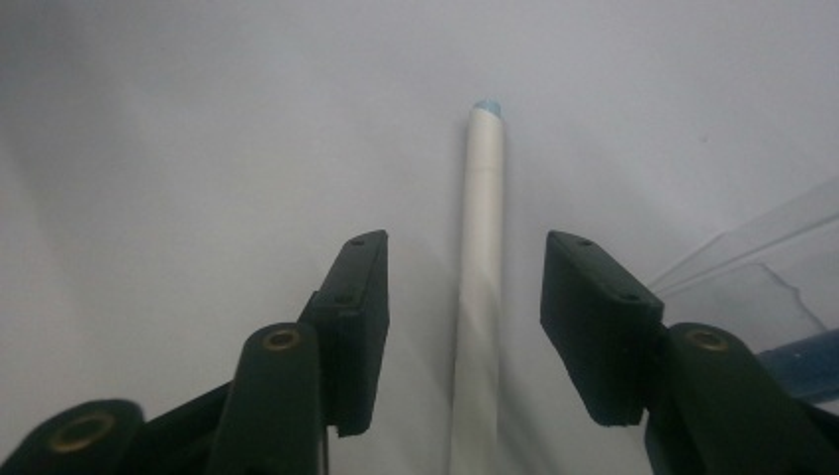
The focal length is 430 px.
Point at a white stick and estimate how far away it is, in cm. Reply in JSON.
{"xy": [475, 363], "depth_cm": 12.5}
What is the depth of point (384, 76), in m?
0.165
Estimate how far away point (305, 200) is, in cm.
14.7
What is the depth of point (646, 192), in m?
0.150
